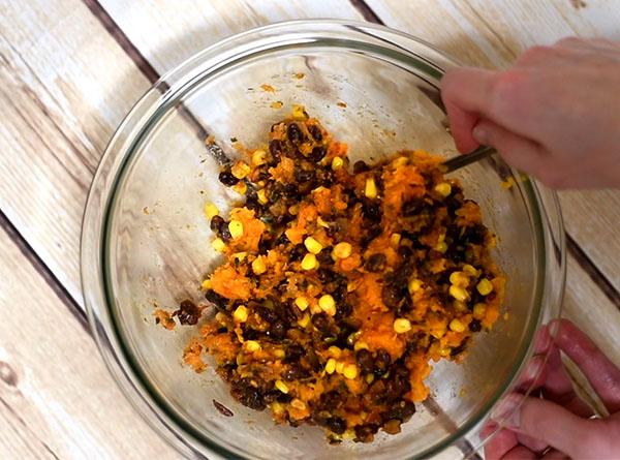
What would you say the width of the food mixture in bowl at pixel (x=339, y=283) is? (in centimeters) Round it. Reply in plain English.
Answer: Width-wise, the food mixture in bowl at pixel (x=339, y=283) comes in at 16 centimetres.
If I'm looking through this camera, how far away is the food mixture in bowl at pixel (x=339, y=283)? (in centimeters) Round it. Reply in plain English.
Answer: The range from the camera to the food mixture in bowl at pixel (x=339, y=283) is 55 centimetres.
